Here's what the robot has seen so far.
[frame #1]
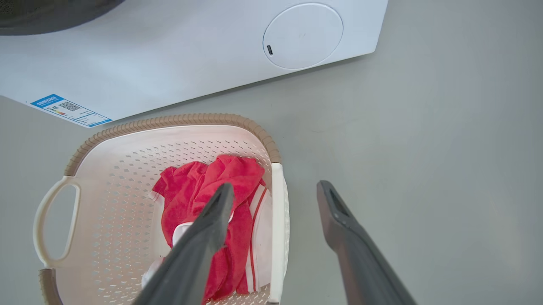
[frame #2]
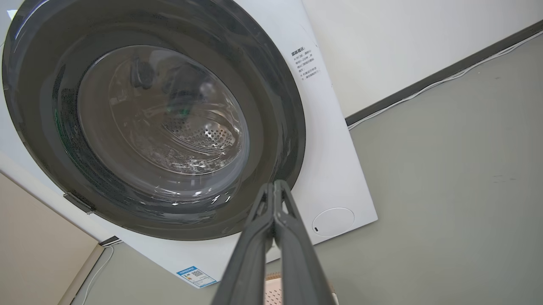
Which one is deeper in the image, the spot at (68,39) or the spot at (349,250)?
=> That's the spot at (349,250).
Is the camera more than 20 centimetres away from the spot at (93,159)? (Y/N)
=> Y
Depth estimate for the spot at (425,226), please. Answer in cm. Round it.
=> It's 48 centimetres away.
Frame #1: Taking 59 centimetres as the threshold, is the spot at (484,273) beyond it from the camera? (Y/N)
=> N
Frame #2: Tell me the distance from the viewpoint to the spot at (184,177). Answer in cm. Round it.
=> The spot at (184,177) sits about 46 centimetres away.
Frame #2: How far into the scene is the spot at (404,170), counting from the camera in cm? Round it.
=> Its depth is about 61 centimetres.
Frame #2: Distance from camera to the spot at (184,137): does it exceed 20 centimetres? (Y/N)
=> Y
